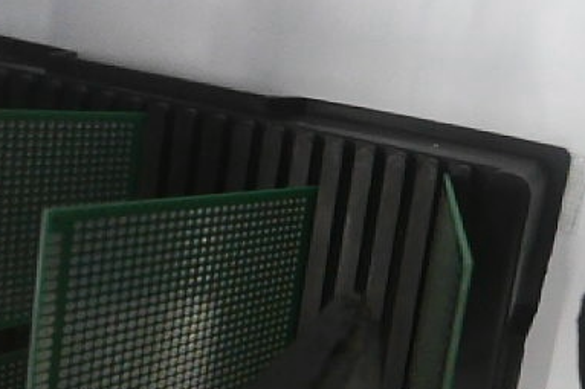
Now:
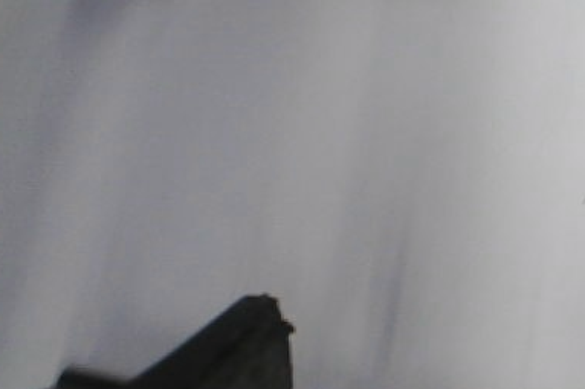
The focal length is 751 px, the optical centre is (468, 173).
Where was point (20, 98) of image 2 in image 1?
out of view
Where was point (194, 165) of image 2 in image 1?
out of view
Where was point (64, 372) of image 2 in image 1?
out of view
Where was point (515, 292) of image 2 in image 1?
out of view
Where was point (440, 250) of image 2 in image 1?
out of view
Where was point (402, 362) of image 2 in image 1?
out of view
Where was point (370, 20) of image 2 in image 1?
out of view
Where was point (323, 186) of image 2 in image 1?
out of view
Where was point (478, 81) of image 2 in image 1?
out of view
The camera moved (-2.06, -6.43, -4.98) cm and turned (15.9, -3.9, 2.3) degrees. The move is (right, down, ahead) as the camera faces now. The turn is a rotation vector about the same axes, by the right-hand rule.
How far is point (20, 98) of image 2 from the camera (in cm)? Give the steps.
Match in image 1: out of view, so can't triangulate
Depth by eye ~ 39.5 cm
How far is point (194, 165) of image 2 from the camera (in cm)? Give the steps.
Match in image 1: out of view, so can't triangulate
Depth by eye ~ 36.3 cm
